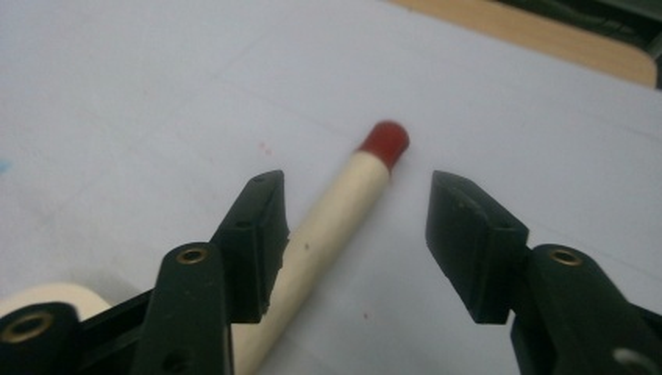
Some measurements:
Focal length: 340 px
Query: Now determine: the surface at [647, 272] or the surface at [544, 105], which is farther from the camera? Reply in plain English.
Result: The surface at [544, 105], by depth.
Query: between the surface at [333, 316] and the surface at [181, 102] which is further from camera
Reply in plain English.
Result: The surface at [181, 102] is the farther one.
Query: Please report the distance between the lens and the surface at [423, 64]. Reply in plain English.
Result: Roughly 10 inches.
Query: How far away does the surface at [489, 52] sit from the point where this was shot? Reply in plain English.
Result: The camera is 10 inches from the surface at [489, 52].
